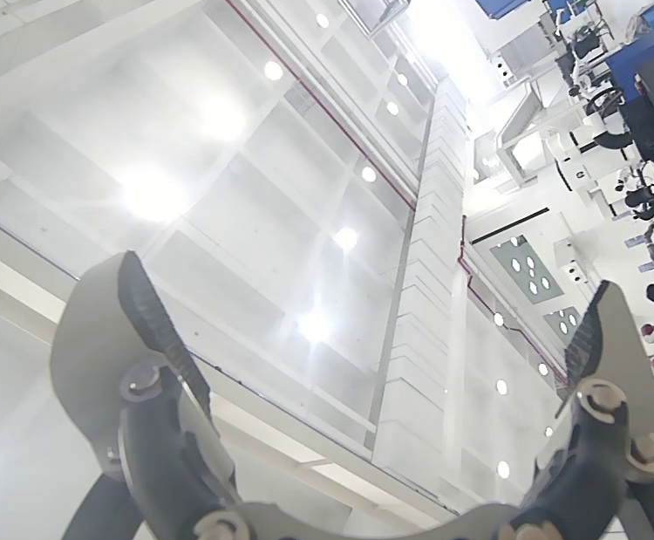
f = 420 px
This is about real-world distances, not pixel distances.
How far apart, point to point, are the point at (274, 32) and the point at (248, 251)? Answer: Somewhere around 3.41 m.
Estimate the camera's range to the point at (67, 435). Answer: Maybe 2.94 m.
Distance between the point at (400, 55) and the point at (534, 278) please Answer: About 4.70 m apart.
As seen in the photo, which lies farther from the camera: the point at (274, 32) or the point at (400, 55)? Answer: The point at (400, 55) is the more distant one.
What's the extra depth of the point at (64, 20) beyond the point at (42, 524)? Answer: Looks like 1.25 m.
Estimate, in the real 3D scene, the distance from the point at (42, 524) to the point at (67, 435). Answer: Roughly 0.53 m.
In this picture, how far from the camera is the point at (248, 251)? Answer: Looks like 4.27 m.
